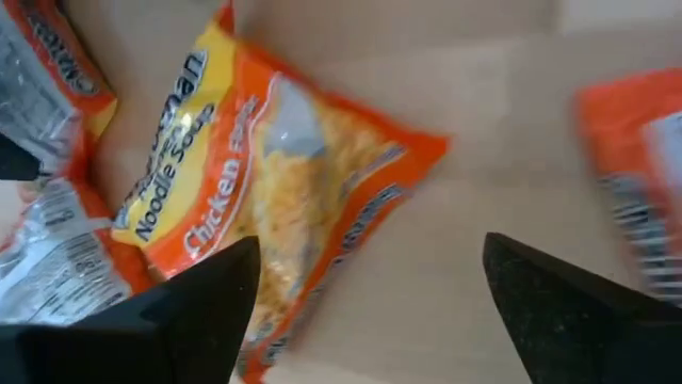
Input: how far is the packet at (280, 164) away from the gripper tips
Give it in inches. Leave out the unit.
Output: 2.1
